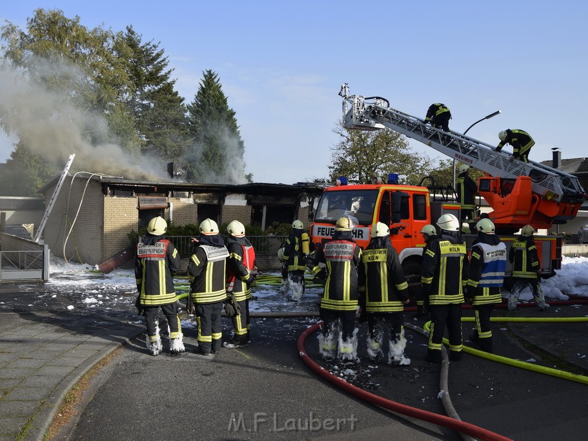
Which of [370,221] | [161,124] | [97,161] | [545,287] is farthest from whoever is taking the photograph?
[161,124]

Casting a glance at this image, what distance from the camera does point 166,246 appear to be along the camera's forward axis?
680 centimetres

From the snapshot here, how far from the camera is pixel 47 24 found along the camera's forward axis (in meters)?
30.2

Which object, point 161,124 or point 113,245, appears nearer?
point 113,245

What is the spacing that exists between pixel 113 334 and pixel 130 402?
9.13ft

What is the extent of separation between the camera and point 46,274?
1369cm

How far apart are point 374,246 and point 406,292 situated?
71 cm

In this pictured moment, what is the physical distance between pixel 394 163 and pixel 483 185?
15.9 meters

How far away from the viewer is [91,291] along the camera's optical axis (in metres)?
12.0

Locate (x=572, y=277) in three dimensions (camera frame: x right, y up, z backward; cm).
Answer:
(698, -144, -1280)

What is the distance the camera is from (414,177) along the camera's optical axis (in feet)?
92.5

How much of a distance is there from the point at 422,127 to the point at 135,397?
9476 millimetres

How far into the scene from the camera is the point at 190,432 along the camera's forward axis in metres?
4.38

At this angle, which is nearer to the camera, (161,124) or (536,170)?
(536,170)

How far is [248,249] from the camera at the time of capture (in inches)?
290

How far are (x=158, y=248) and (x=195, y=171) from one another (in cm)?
4119

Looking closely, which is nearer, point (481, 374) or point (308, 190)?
point (481, 374)

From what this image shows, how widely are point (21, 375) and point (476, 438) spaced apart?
4658mm

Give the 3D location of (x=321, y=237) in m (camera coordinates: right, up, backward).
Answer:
(0.55, -0.35, -10.17)

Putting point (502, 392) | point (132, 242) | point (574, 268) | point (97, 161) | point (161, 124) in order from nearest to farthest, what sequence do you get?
point (502, 392), point (574, 268), point (132, 242), point (97, 161), point (161, 124)

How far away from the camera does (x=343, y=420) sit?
4.69 m

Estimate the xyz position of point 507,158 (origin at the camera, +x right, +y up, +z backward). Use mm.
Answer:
(4638, 1345, -11078)

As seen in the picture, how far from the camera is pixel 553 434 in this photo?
435 cm
